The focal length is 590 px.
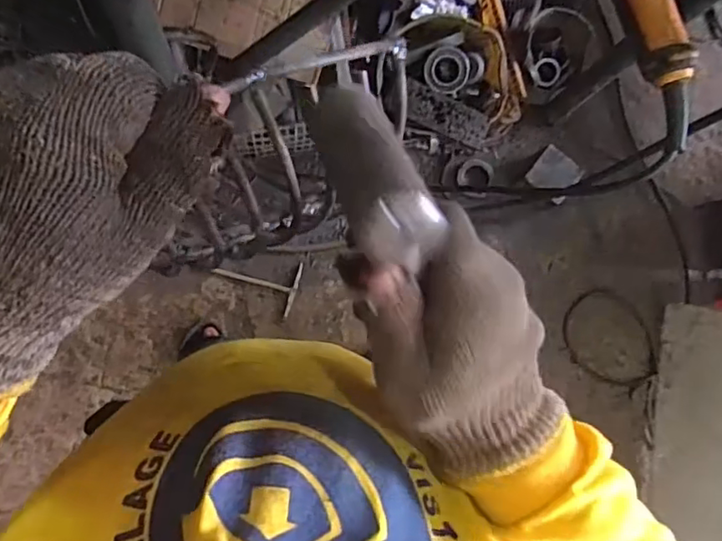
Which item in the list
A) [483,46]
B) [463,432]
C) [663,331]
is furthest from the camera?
[663,331]

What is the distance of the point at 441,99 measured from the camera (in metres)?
1.15

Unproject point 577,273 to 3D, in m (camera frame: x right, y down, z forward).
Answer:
(0.472, 0.006, 1.303)

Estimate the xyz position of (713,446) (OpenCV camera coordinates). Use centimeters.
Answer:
(68.6, 34.3, 118.5)

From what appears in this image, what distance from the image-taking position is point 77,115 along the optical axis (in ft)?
0.62

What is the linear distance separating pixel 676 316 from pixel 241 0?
108.7 centimetres

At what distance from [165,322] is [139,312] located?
0.192 ft

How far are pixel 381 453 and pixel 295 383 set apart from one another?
0.06 m

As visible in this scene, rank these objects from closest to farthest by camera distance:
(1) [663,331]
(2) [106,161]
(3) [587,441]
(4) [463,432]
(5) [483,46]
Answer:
(2) [106,161] → (4) [463,432] → (3) [587,441] → (5) [483,46] → (1) [663,331]

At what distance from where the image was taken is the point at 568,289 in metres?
1.32

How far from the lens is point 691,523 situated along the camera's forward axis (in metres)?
1.21

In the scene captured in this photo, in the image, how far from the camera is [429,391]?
0.26 meters

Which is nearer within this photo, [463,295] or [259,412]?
[463,295]

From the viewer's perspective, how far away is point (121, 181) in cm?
21.1

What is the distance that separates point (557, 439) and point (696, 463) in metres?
1.13

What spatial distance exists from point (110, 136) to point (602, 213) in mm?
1328

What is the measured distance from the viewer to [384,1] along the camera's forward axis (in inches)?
48.72

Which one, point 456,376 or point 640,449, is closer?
point 456,376

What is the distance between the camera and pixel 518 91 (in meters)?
1.23

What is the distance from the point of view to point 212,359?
13.29 inches

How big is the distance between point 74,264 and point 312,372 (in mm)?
163

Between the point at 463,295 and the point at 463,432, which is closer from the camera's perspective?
the point at 463,295

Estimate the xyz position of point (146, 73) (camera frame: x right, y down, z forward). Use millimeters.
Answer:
(-78, -72, 209)
